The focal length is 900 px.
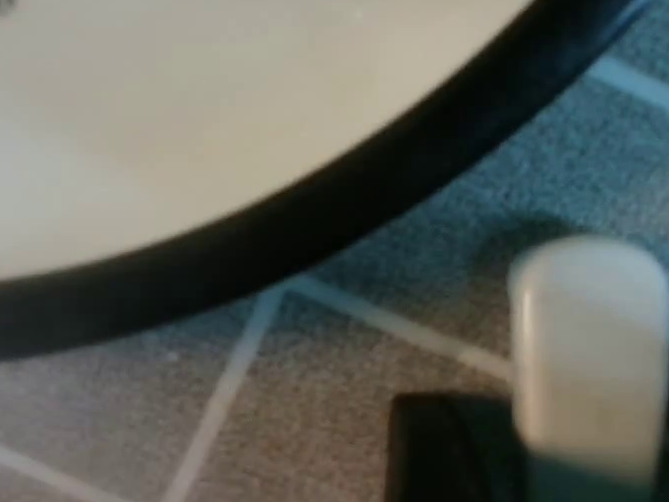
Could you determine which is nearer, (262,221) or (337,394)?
(262,221)

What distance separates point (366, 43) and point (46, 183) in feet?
0.115

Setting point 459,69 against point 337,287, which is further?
point 337,287

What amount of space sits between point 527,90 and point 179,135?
0.109 feet

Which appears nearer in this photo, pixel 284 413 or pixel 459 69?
pixel 459 69

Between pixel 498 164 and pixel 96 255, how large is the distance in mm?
48

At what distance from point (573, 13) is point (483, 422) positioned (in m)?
0.056

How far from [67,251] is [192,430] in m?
0.037

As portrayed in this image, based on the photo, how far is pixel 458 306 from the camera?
111 millimetres

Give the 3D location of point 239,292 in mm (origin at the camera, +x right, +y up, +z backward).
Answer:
(-9, -4, -86)

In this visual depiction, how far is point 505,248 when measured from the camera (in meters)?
0.109

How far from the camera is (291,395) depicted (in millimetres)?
114

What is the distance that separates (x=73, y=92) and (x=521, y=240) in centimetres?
5.4

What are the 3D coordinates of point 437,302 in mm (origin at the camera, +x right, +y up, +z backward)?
(12, -6, -111)

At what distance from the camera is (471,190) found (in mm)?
107

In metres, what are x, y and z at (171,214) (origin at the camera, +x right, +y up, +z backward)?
(-0.016, 0.004, -0.087)

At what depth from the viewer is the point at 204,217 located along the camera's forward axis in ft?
0.282

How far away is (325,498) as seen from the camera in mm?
119

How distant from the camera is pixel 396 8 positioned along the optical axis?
8.5 centimetres

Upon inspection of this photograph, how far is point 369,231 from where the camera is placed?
8.4 centimetres

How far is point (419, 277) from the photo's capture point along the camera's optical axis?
11.0 cm
